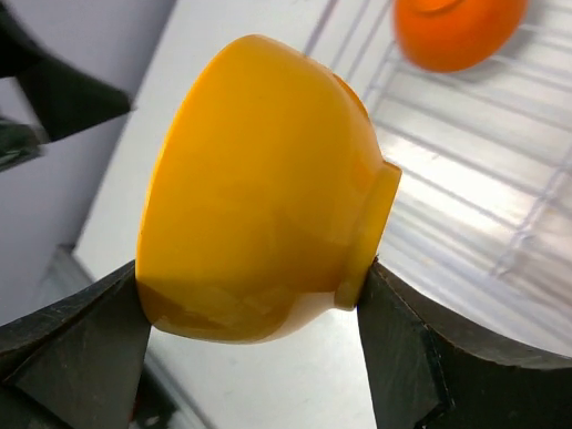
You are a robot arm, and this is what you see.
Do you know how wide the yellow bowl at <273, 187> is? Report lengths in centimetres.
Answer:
Around 6.8 centimetres, I'd say.
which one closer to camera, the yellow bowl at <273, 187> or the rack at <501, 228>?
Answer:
I'd say the yellow bowl.
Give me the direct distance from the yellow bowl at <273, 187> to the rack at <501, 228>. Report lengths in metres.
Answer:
I get 0.330 metres.
